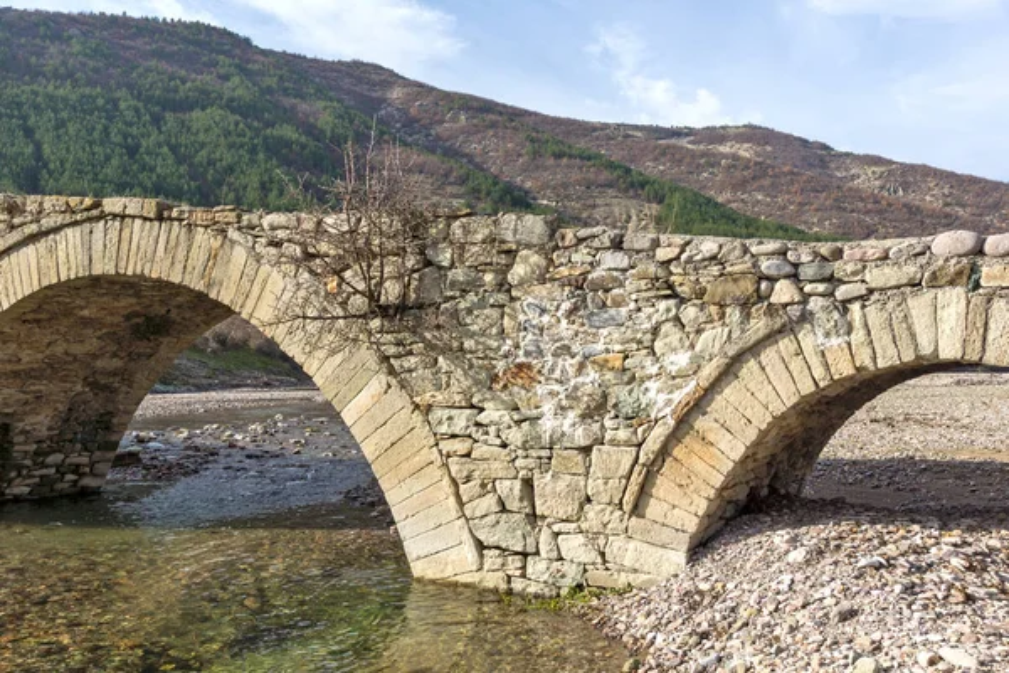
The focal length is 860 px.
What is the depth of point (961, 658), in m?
3.62
